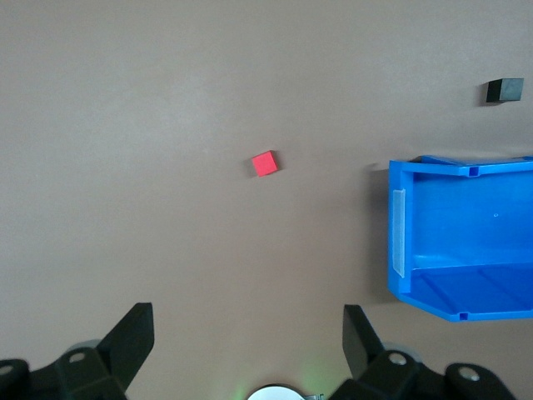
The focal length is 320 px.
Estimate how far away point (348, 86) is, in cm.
55.6
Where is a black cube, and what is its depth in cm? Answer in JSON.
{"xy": [505, 90], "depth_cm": 51.4}
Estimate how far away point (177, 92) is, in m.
0.570
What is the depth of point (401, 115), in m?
0.562
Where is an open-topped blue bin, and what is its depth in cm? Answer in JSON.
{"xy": [400, 250], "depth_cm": 55.3}
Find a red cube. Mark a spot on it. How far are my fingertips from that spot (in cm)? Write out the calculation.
Where the fingertips would meet: at (248, 325), depth ≈ 16.4 cm
Red cube: at (264, 164), depth ≈ 56.6 cm
Ahead = object depth - fingertip depth = 56.6 - 16.4 = 40.2 cm
Right of the fingertips ≈ 0.2 cm
Down from the fingertips ≈ -13.0 cm
Distance = √(ahead² + right² + down²) = √(40.2² + 0.2² + (-13.0)²) = 42.3 cm
